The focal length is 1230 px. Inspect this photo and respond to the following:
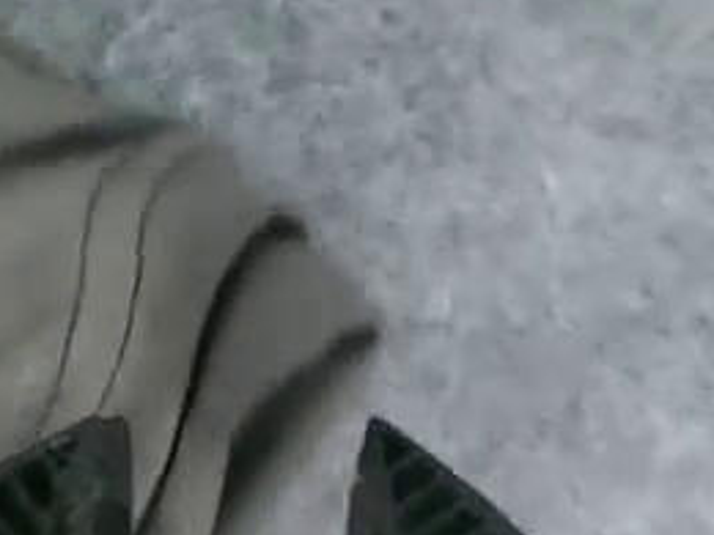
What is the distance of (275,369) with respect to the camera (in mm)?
173

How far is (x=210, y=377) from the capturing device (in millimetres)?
170

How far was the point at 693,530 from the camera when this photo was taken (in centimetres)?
20.6

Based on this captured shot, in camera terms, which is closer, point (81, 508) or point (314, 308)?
point (81, 508)

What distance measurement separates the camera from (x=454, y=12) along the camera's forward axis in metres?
0.169

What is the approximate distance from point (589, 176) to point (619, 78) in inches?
0.57

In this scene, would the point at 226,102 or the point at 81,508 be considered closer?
the point at 81,508

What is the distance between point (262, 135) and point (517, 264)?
0.042 m

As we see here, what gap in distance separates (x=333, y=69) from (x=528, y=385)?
0.058m

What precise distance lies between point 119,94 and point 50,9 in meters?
0.014

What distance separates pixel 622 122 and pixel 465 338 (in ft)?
0.126

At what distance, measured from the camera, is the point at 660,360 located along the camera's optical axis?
193 mm

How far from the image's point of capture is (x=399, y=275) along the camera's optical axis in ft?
0.599

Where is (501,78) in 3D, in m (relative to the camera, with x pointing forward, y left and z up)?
(0.173, -0.020, 0.026)

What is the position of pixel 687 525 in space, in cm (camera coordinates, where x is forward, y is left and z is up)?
(20.6, -5.2, -4.1)

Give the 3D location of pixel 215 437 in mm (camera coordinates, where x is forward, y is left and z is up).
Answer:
(172, 20, -24)

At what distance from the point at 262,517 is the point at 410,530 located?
0.068 metres

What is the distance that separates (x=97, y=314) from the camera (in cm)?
16.1

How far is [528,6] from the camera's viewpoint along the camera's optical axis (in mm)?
170

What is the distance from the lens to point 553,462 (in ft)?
0.651
